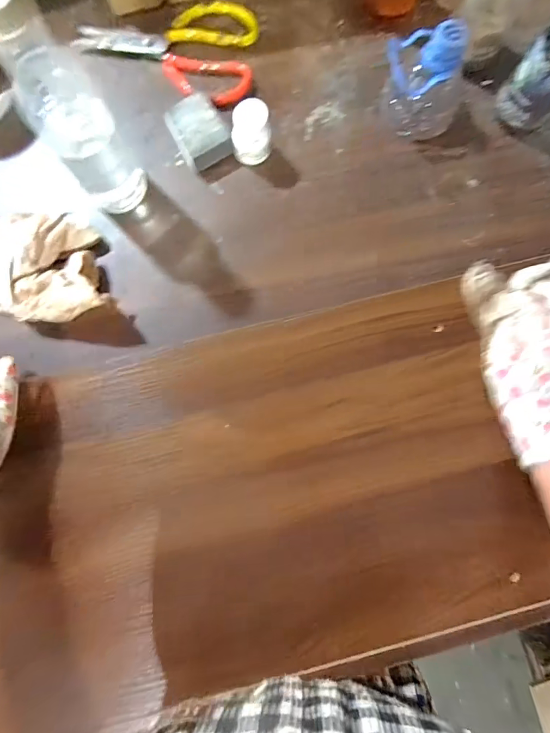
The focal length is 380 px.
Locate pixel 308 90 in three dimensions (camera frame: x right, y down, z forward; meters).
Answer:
(0.039, -0.324, 0.451)

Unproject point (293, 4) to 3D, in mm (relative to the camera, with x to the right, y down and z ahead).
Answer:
(22, -438, 465)

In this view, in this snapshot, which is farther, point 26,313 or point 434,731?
point 26,313

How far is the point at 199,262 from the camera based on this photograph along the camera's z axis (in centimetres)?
42.6

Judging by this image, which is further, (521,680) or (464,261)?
(521,680)

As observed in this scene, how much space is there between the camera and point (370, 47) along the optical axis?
17.74 inches

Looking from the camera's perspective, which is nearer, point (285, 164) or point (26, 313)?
point (26, 313)

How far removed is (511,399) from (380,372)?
0.123 metres

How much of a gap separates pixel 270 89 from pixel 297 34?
8.8 cm

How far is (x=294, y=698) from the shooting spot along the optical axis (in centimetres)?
24.7

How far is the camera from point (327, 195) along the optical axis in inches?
16.75

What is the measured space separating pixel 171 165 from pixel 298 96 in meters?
0.170

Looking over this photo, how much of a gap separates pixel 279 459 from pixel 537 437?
0.815 ft

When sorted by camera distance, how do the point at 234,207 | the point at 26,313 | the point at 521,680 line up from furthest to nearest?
the point at 521,680 → the point at 234,207 → the point at 26,313

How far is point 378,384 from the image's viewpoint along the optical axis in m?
0.414

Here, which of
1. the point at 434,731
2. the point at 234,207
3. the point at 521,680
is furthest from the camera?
the point at 521,680

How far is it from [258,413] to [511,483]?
0.274 m

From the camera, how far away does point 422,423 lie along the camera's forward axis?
1.296 ft

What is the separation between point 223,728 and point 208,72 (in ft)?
1.950

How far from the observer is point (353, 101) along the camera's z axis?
45.0 cm

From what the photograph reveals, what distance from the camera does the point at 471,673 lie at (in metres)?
1.072

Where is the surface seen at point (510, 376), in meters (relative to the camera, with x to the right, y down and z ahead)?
(0.224, 0.009, 0.366)

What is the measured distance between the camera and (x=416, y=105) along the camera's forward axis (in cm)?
42.9
